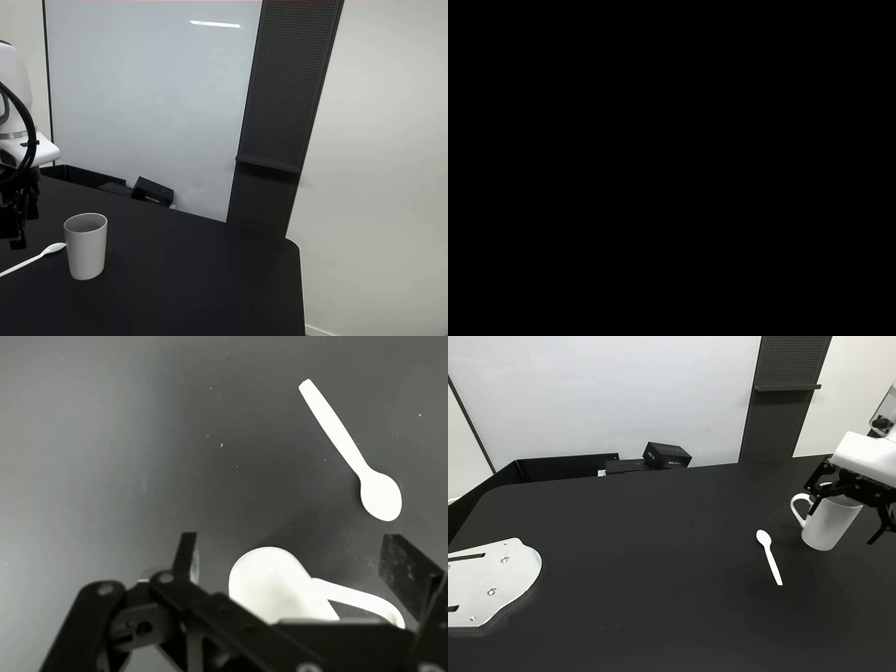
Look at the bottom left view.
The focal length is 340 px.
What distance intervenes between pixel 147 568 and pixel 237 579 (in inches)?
3.15

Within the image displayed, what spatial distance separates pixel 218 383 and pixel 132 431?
0.074 metres

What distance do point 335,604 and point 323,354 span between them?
0.226 metres

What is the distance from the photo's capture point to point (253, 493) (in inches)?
11.32

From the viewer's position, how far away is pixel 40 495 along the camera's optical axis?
273 mm

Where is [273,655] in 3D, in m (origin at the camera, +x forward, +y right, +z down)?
(0.073, 0.010, 0.033)

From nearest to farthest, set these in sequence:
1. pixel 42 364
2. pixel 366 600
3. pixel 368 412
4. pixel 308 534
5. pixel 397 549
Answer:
pixel 397 549 < pixel 42 364 < pixel 368 412 < pixel 308 534 < pixel 366 600

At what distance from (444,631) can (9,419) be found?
284 mm

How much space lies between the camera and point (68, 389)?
24.6 cm

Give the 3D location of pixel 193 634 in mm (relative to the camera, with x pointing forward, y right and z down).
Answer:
(94, -8, 36)

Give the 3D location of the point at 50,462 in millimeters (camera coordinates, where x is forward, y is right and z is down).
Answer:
(264, -133, -32)

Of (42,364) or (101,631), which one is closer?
(101,631)

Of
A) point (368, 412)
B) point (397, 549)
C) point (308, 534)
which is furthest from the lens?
point (308, 534)

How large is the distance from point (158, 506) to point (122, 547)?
0.165ft

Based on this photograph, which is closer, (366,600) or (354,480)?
(354,480)

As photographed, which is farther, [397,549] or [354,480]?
[354,480]

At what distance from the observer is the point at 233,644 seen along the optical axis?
0.080 meters

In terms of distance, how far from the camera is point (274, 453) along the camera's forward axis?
276 mm

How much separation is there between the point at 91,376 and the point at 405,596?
236mm

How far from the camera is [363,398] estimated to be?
26.6 cm

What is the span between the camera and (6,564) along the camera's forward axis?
0.294 m

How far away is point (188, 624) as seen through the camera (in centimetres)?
9.4

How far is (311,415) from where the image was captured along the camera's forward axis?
10.52 inches
